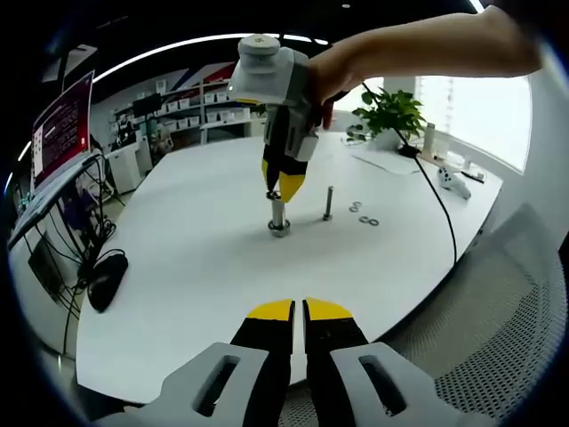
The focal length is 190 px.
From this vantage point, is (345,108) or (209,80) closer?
(345,108)

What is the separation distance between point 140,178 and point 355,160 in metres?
3.685

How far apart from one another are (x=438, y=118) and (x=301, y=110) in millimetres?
2601

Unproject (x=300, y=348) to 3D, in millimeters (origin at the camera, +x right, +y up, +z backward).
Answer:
(6, -127, -150)

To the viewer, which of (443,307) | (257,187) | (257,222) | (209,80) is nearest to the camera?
(443,307)

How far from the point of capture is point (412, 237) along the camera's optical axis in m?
0.287

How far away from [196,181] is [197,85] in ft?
16.612

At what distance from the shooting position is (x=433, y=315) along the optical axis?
0.167 m

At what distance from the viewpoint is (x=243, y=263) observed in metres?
0.245

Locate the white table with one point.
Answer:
[178,258]

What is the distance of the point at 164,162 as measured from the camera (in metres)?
0.739

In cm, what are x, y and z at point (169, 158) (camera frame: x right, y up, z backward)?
(-64.8, 30.0, -78.4)

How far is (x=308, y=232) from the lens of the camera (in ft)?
0.996

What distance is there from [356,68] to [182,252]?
343 millimetres

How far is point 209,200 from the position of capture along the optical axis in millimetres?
394

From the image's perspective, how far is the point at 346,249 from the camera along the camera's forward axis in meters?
0.269

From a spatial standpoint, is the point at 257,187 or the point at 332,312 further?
the point at 257,187

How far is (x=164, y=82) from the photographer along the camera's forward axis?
309.8 cm

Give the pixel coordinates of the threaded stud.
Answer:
(278, 217)
